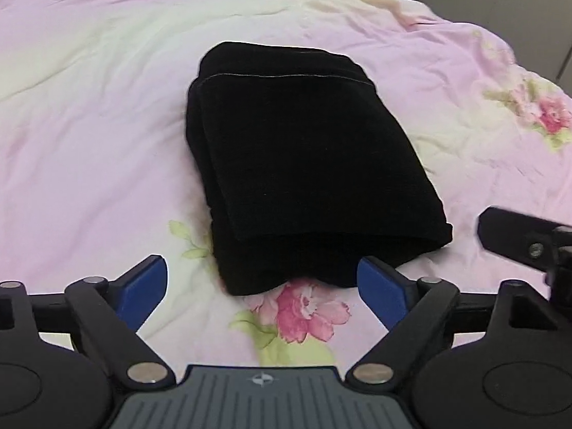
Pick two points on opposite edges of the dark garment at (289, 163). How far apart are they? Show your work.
Actual span ~ 21.4 cm
Endpoints: (203, 184), (406, 136)
Span in pixels = sqrt((406 - 203)**2 + (184 - 136)**2) = 209 px
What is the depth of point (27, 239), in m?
0.328
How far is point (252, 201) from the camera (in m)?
0.317
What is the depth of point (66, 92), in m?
0.500
